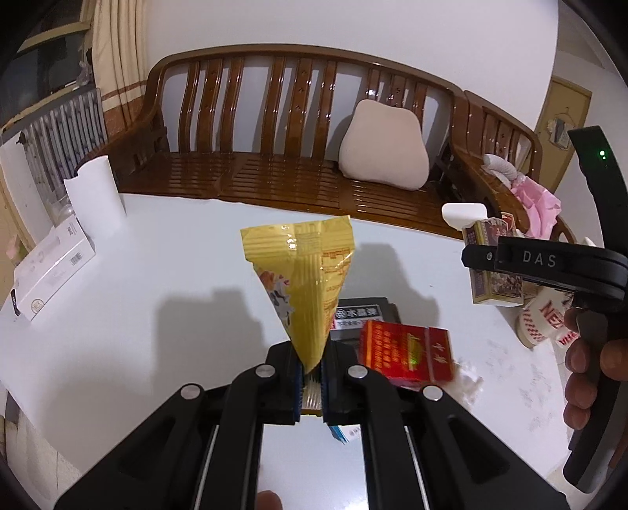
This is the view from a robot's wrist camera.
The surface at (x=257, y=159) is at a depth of 103.3 cm.
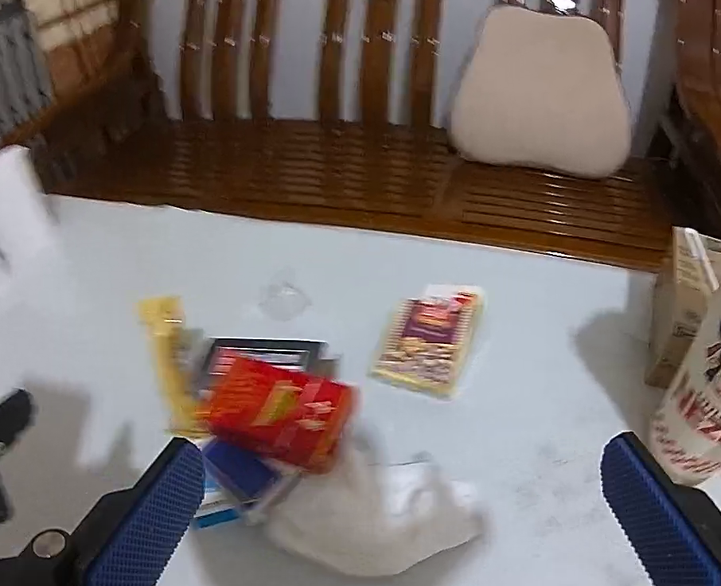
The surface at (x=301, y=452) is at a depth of 26.6 cm.
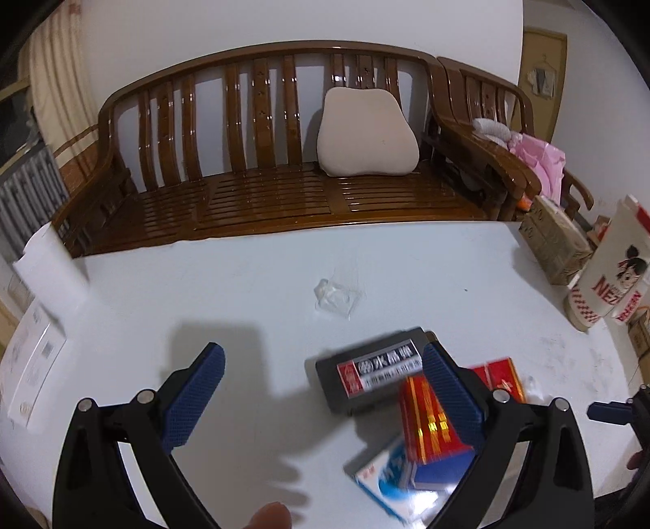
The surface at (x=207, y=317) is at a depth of 24.3 cm.
